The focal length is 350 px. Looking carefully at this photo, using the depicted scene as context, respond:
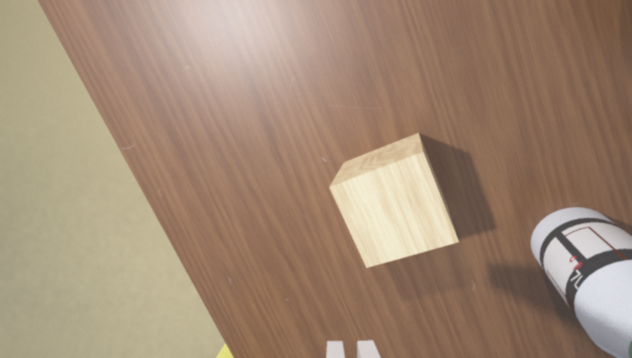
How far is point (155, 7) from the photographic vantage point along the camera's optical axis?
8.96 inches

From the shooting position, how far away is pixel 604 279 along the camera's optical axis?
150mm

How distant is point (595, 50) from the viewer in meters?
0.181

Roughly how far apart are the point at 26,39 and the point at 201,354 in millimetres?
1287

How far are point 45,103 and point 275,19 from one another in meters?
1.361

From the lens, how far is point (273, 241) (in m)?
0.261

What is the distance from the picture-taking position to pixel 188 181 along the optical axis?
262 millimetres

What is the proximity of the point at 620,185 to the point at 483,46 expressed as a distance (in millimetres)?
111

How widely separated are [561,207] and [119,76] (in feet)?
0.993

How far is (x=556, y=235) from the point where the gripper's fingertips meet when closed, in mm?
145

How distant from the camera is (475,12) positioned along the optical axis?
0.188 metres

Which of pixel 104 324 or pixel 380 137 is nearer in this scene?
pixel 380 137

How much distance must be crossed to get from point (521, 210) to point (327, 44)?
6.13 inches

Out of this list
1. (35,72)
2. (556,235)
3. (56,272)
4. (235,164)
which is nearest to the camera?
(556,235)

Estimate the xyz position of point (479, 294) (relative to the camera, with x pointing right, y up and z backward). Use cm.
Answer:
(11.0, -7.8, -23.6)

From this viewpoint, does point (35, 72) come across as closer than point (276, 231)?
No

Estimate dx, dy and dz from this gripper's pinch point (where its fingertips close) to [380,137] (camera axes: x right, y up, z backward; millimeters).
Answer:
(29, 85, -102)

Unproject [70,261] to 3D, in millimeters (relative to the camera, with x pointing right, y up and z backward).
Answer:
(-996, -337, -1419)

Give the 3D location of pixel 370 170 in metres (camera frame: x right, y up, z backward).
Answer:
(0.028, 0.004, -0.179)

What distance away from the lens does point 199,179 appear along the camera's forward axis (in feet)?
0.851

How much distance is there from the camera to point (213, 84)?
0.234 m

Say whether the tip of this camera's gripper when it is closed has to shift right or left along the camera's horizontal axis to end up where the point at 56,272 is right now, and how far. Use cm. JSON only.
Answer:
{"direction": "left", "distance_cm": 109.7}

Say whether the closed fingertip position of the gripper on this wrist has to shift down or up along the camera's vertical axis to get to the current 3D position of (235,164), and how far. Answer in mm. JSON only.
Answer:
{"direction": "up", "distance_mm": 70}

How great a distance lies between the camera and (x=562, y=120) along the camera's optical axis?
19.4 cm

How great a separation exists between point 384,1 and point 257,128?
0.110m

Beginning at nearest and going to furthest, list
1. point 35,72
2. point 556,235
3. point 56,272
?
point 556,235 < point 35,72 < point 56,272

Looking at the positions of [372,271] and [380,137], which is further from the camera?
[372,271]
